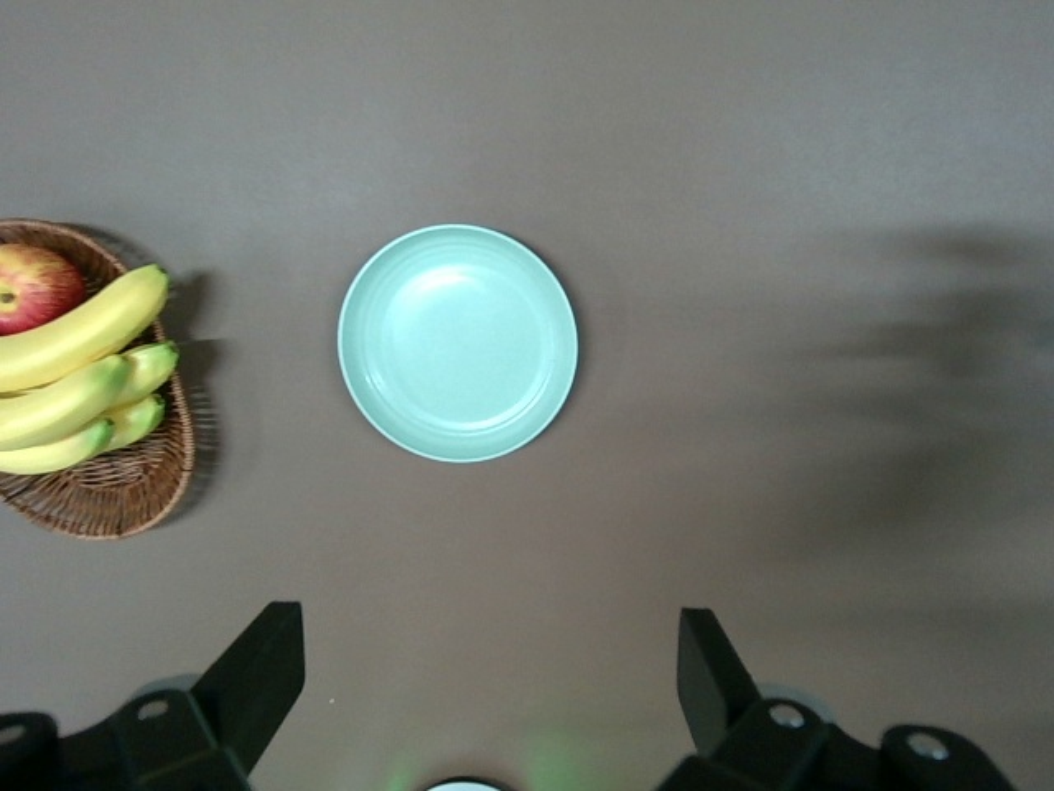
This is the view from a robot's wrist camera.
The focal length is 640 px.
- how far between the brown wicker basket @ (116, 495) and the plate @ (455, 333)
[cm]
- 35.2 cm
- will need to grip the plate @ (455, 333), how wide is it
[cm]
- 19.8 cm
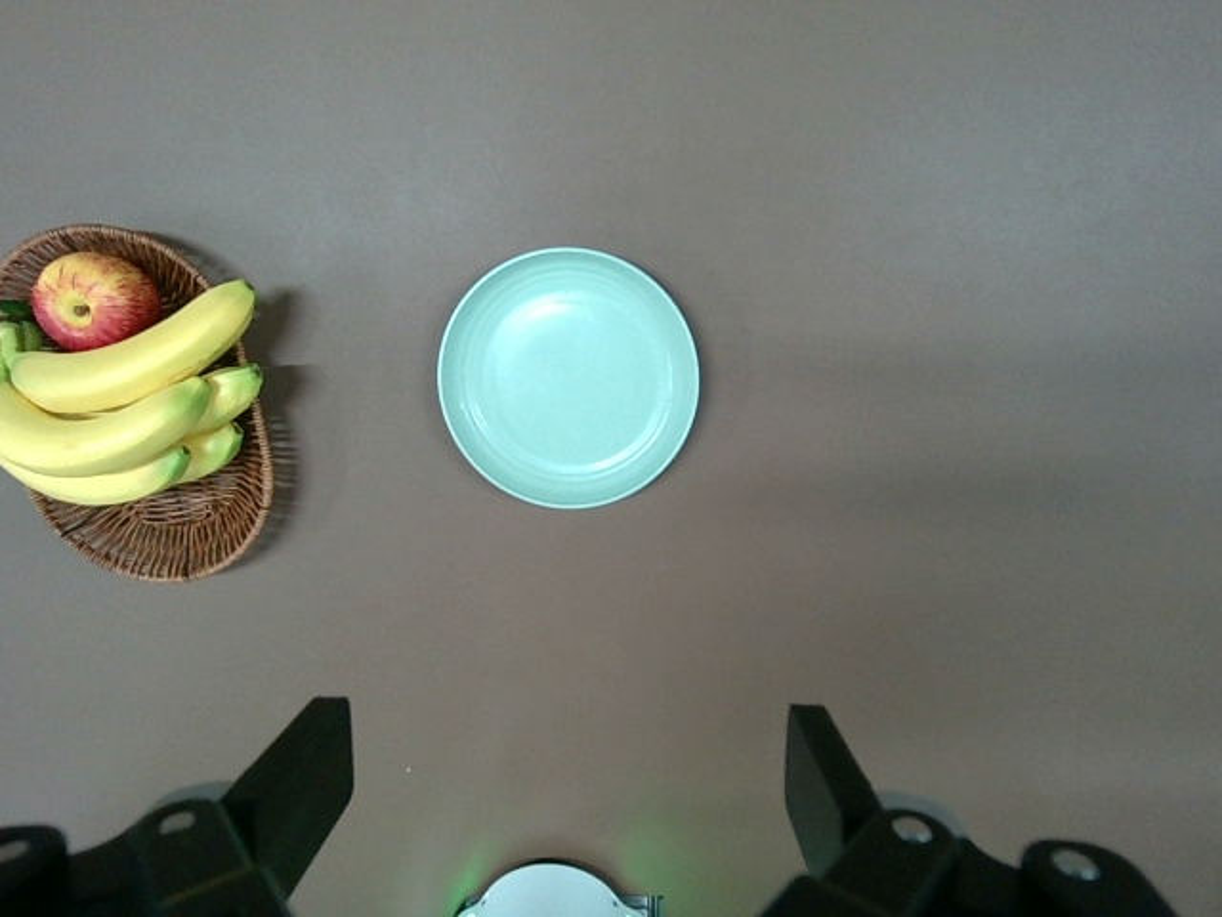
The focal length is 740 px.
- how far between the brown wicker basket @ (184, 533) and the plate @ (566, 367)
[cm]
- 35.0 cm
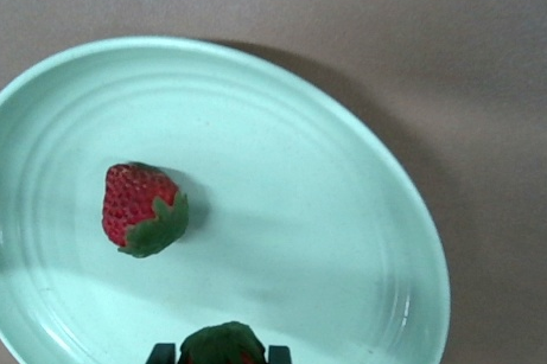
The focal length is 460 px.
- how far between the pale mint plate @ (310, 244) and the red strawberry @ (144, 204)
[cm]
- 6.6 cm
